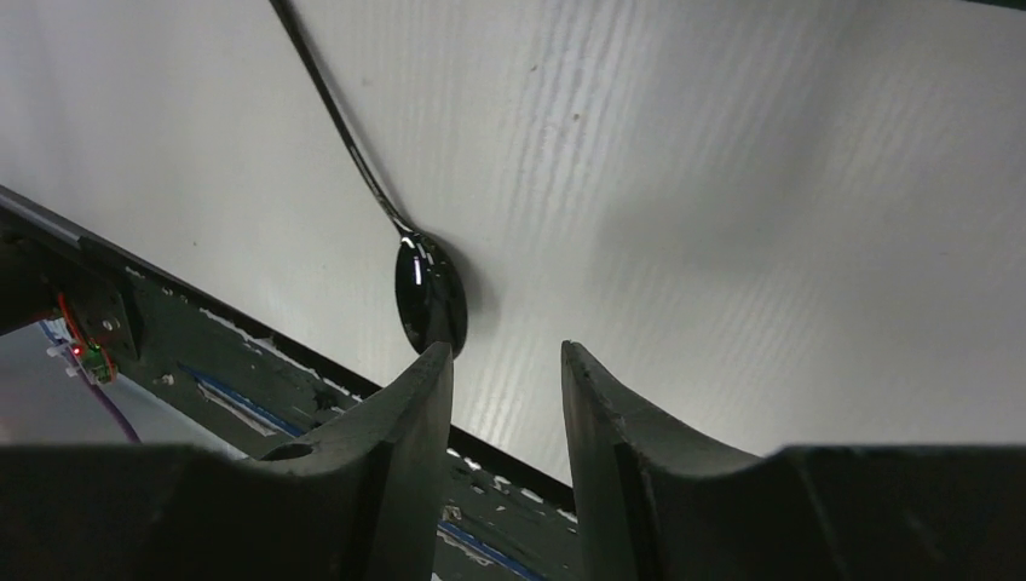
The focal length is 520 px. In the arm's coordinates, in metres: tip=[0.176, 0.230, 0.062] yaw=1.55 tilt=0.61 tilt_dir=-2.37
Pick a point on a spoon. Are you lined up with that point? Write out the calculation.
Spoon: pixel (428, 283)
Spot straight below the gripper: (573, 276)
Gap right in the image ≈ -0.057 m
Gap up in the image ≈ -0.009 m
Image right, in the arm's axes = (cos(yaw), sin(yaw)) = (cos(1.55), sin(1.55)) = (0.021, 1.000)
Image up, in the arm's axes = (-sin(yaw), cos(yaw)) = (-1.000, 0.021)
Move = gap right × image right + gap up × image up = -0.057 × (0.021, 1.000) + (-0.009) × (-1.000, 0.021) = (0.008, -0.057) m
Target = tip + move = (0.176, 0.230) + (0.008, -0.057) = (0.184, 0.173) m
Length of the move = √(0.008² + (-0.057)²) = 0.058 m
Lined up (within 0.02 m)? 0.058 ≥ 0.02, so no
